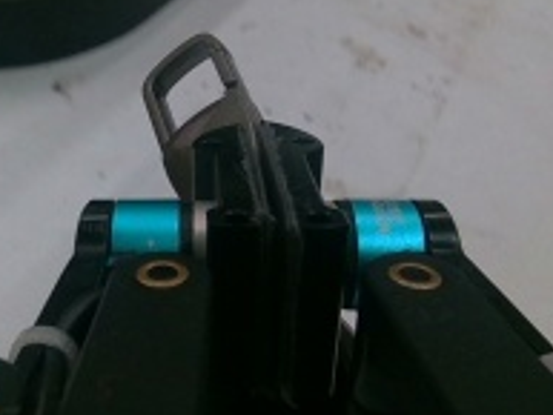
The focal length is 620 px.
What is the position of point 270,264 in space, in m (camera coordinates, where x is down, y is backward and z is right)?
(0.008, -0.090, -0.001)

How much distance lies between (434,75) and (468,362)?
20.4 cm

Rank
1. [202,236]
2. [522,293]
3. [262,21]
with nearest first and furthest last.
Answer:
1. [202,236]
2. [522,293]
3. [262,21]

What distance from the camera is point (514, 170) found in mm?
225

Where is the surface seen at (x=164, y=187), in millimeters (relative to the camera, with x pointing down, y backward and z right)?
(-6, -196, -36)

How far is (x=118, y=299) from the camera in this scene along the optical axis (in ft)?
0.230

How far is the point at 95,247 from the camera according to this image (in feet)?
0.292

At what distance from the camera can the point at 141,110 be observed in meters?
0.216

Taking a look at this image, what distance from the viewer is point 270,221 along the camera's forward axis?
9.1 cm

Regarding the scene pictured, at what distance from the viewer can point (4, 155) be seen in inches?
7.64

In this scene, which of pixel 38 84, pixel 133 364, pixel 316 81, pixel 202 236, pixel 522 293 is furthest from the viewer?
pixel 316 81

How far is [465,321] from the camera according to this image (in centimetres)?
7.1

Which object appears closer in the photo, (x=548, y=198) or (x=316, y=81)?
(x=548, y=198)

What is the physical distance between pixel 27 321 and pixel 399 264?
4.60 inches

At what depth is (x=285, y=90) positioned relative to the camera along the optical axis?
0.234 meters

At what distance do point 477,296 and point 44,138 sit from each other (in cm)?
16.4

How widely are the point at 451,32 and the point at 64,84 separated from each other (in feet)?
0.538

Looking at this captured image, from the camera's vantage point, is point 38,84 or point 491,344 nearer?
point 491,344

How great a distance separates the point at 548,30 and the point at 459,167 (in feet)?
0.346

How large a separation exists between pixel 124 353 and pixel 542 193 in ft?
0.626

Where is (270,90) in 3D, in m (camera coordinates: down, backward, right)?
(-0.044, -0.233, -0.003)

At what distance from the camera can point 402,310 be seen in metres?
0.073
